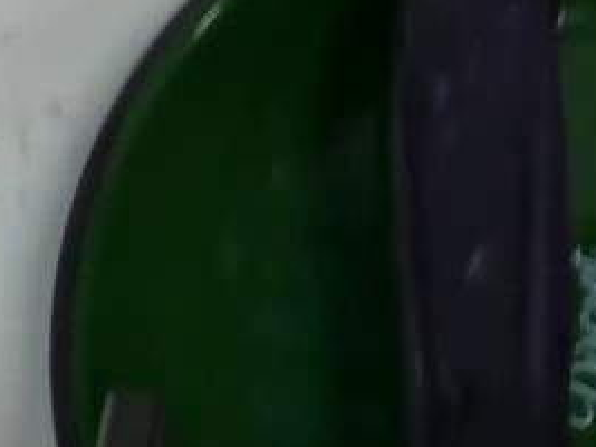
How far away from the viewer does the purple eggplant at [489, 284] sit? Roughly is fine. 10 in or so.
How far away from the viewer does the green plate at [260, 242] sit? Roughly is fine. 11 in or so.
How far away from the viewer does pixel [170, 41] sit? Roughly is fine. 10 in or so.
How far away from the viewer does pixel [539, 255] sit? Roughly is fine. 10 in or so.
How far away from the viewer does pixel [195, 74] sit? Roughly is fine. 11 in or so.
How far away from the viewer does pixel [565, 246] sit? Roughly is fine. 11 in or so.
